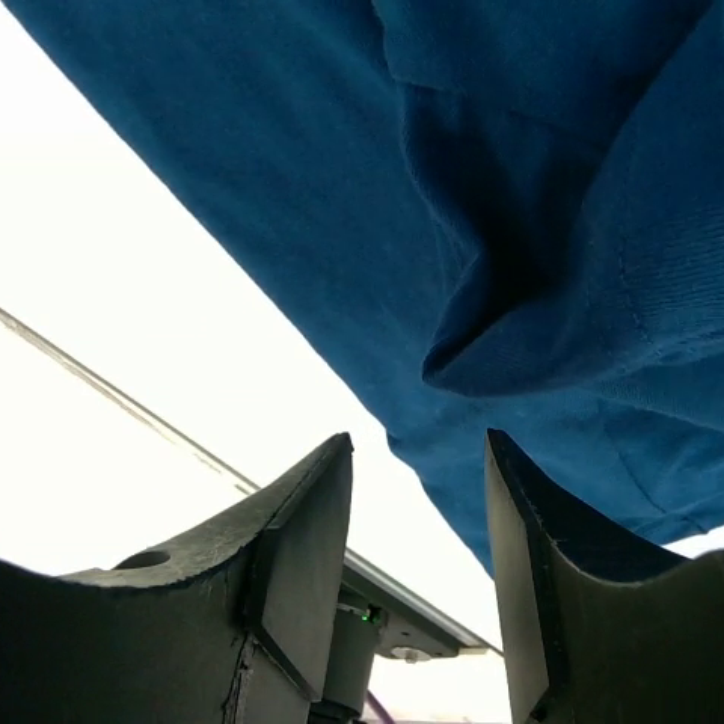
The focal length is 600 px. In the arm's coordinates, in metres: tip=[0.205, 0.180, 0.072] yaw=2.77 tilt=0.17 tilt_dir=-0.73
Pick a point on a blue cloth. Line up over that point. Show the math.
Blue cloth: pixel (457, 162)
Where the gripper would land: (445, 321)
Offset right in the picture: about 0.005 m
Offset up in the picture: about 0.058 m
Picture right, in the arm's axes = (cos(yaw), sin(yaw)) = (cos(2.77), sin(2.77)) = (-0.932, 0.363)
Picture up, in the arm's axes = (-sin(yaw), cos(yaw)) = (-0.363, -0.932)
Move = offset right * picture right + offset up * picture up = 0.005 * (-0.932, 0.363) + 0.058 * (-0.363, -0.932) = (-0.026, -0.052) m
New position = tip + move = (0.205, 0.180) + (-0.026, -0.052) = (0.179, 0.128) m
Length of the move = sqrt((-0.026)^2 + (-0.052)^2) = 0.058 m
Lined up before moving (within 0.02 m)? 0.058 >= 0.02, so no
